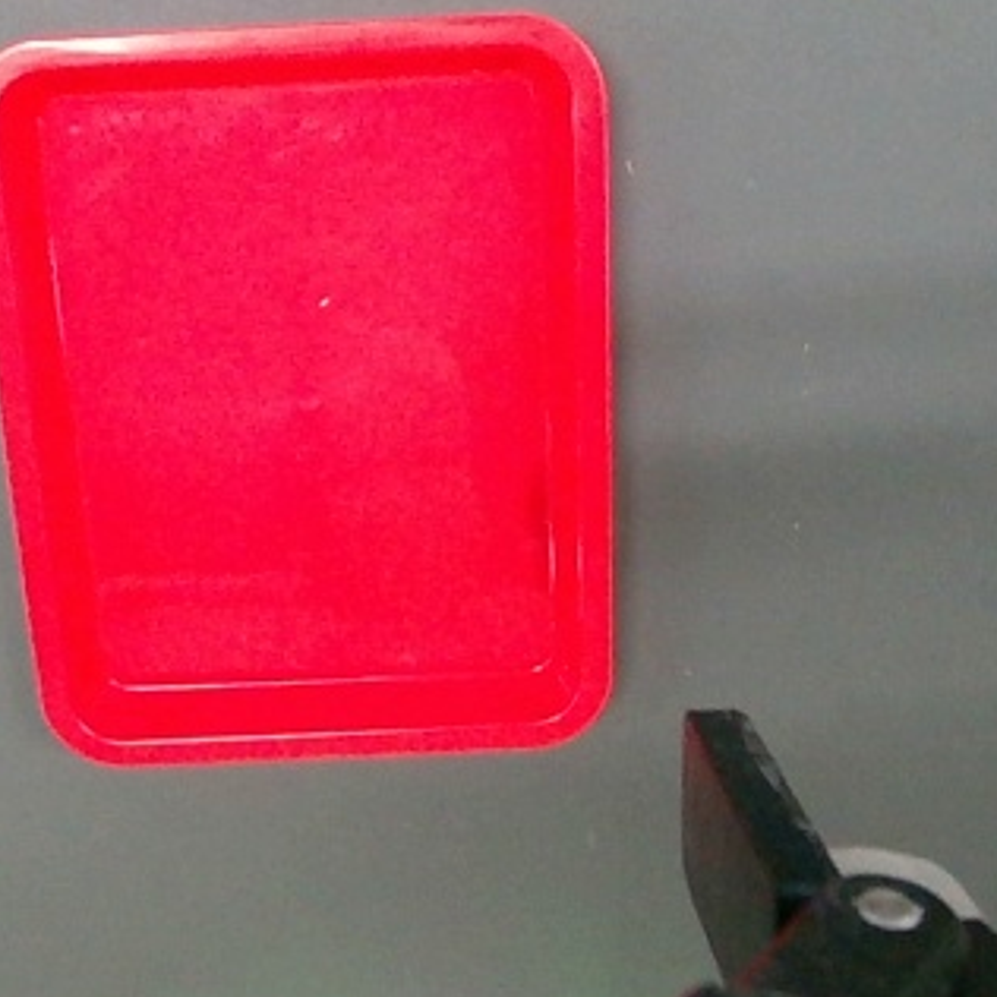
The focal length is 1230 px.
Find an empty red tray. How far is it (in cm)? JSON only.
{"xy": [301, 383], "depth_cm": 55.2}
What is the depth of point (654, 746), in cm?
60.2
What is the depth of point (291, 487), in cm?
56.4
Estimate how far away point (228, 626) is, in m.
0.581
